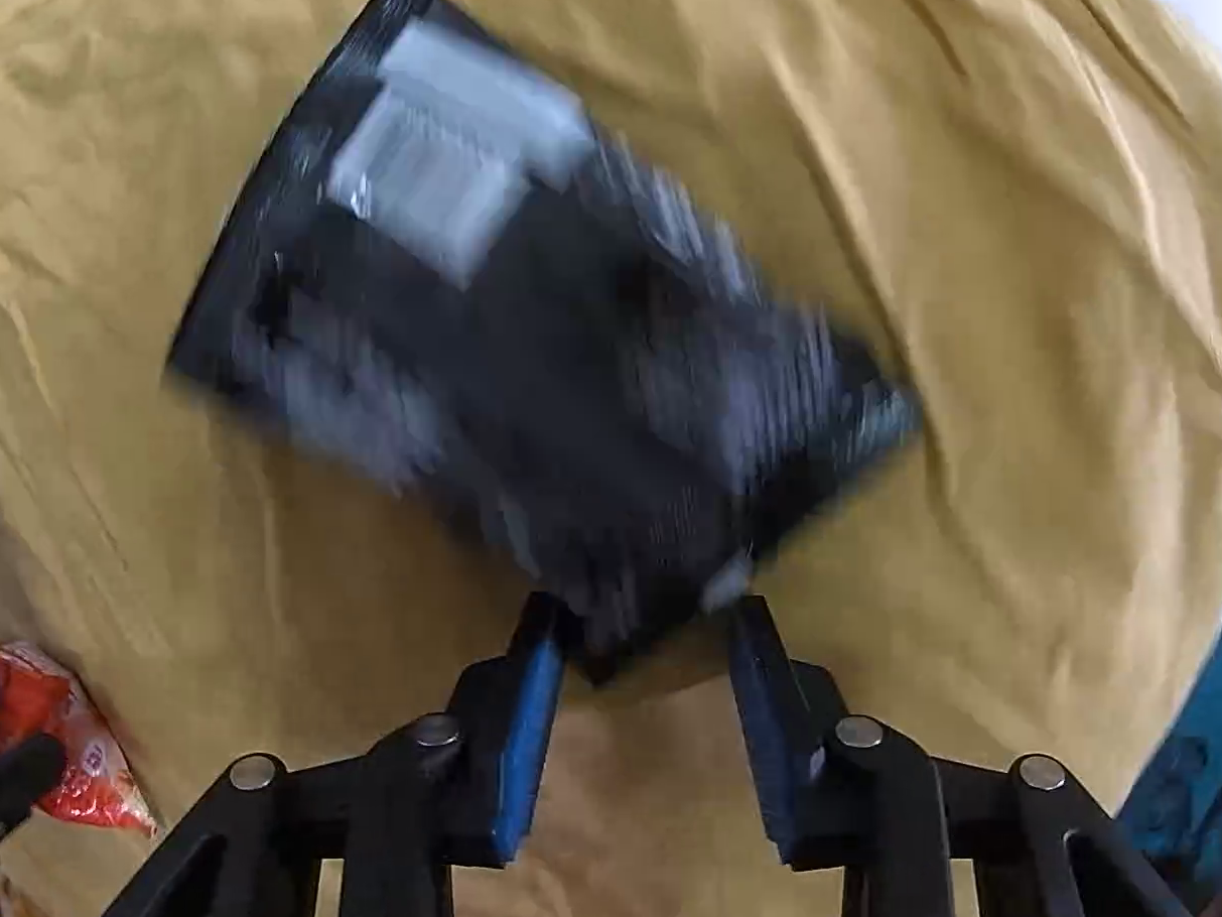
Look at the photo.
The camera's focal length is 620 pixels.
The span of the black bag from edge to edge is 6.3 centimeters.
Measured from the camera, the black bag is 8.9 centimeters away.
